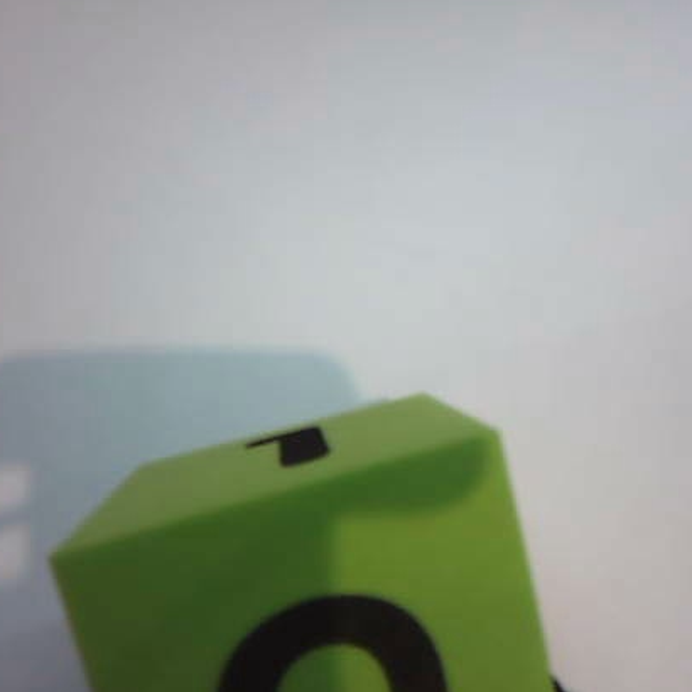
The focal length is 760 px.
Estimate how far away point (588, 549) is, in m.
0.17
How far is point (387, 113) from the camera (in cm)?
18.5
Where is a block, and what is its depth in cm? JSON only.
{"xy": [301, 605], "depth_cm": 8.4}
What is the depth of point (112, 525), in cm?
8.6
